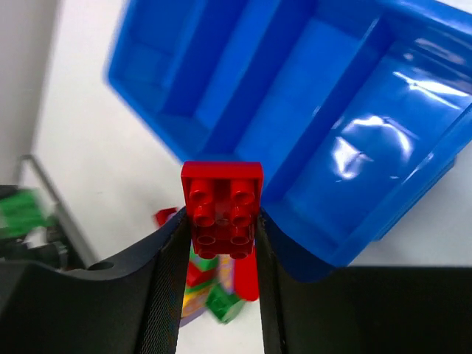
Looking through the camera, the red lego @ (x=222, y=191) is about 131 millimetres away.
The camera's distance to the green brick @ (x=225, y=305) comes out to 330 millimetres.
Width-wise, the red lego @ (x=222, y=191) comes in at 32 millimetres.
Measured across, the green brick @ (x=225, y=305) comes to 42 millimetres.
